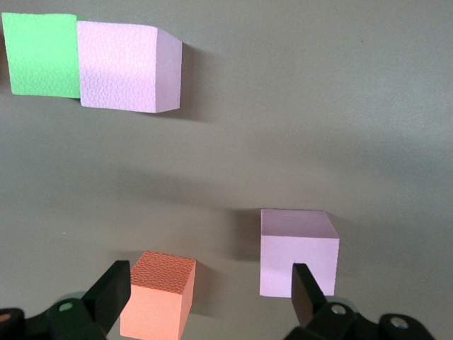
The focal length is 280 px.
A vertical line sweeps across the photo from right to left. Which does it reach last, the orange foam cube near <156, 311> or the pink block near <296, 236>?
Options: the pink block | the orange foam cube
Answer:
the orange foam cube
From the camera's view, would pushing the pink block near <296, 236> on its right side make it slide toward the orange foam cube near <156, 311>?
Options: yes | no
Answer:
yes
